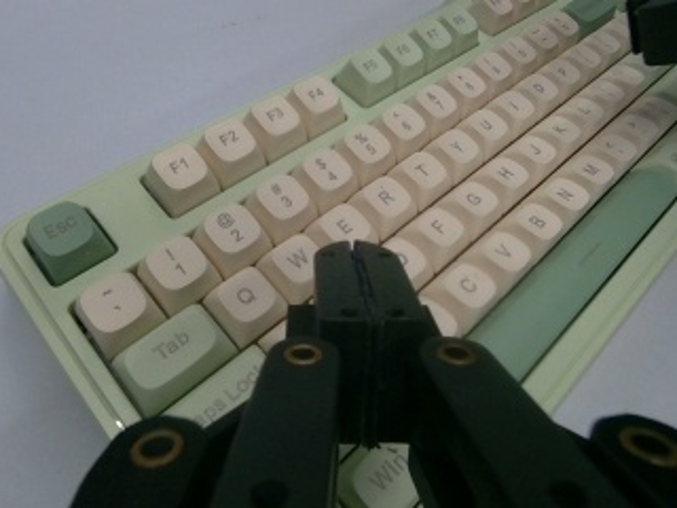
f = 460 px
required jaw opening for the green Esc key	1.8 centimeters
greater camera distance (the keyboard, the green Esc key)	the keyboard
